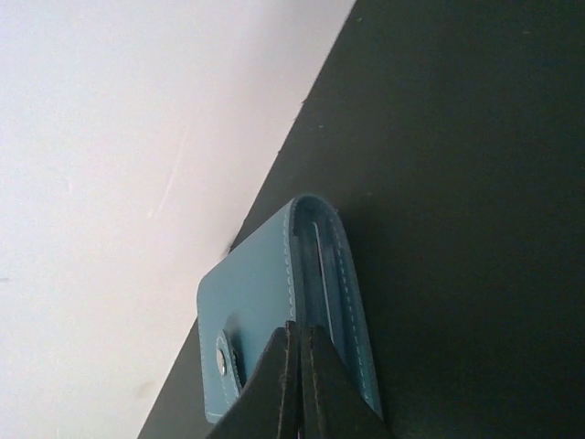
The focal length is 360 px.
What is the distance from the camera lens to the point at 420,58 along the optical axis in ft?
0.339

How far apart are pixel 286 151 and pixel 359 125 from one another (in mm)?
49

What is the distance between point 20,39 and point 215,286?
0.106 metres

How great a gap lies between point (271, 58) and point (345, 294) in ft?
0.302

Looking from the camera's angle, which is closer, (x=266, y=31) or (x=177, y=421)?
(x=266, y=31)

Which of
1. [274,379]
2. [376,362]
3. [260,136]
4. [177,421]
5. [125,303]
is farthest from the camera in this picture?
[177,421]

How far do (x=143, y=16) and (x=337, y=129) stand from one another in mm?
75

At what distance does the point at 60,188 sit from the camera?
0.488 ft

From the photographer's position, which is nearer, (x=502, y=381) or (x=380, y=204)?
(x=502, y=381)

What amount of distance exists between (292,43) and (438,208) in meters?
0.085

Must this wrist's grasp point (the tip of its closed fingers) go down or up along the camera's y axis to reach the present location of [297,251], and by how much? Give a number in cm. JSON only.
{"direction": "up", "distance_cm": 2.4}

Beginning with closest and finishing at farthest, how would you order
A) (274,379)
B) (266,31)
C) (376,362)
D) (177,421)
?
(274,379)
(376,362)
(266,31)
(177,421)

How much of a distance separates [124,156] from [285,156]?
6.9cm

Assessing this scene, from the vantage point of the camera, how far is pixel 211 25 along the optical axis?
12.1cm

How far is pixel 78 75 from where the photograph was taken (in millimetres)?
119

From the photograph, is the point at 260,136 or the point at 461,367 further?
the point at 260,136

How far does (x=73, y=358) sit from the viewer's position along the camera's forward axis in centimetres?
25.1

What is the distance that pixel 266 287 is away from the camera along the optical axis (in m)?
0.116

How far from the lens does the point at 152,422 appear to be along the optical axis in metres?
0.364

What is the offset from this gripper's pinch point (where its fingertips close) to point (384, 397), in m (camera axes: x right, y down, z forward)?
(0.025, 0.019, 0.009)

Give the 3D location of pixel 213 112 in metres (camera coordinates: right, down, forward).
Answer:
(-0.031, -0.044, 0.146)

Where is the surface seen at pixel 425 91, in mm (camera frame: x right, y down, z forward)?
(39, -37, 101)

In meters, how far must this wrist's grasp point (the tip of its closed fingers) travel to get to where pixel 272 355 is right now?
0.023

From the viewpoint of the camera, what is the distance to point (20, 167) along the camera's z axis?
13.7 cm

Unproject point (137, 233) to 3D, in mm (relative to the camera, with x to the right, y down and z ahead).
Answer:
(-77, 7, 182)

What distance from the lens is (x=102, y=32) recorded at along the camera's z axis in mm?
113

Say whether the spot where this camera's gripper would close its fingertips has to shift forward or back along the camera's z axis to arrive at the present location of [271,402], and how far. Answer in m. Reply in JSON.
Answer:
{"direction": "back", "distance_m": 0.037}
